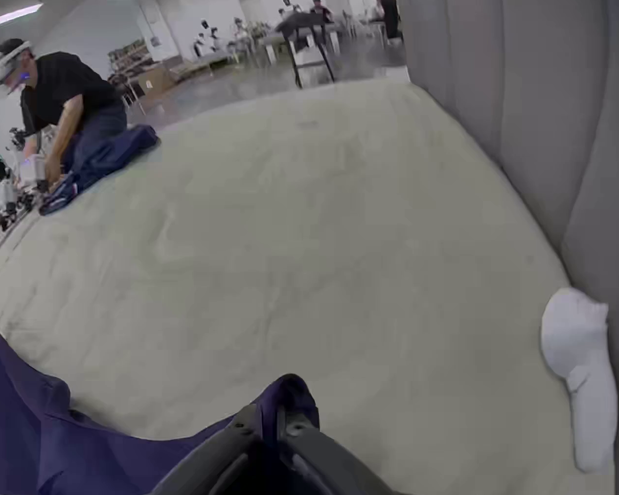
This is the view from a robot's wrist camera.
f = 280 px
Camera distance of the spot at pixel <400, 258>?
around 26.2 cm
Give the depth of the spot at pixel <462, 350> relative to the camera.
around 19.1 cm
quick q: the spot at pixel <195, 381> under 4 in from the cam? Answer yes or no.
no
